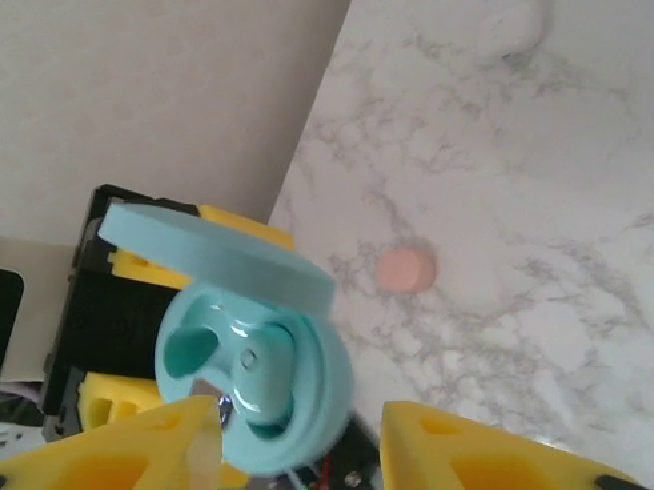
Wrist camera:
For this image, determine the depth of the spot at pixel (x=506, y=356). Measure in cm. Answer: 42.2
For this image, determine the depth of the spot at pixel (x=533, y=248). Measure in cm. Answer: 41.7
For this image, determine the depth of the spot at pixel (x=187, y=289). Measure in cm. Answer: 14.3
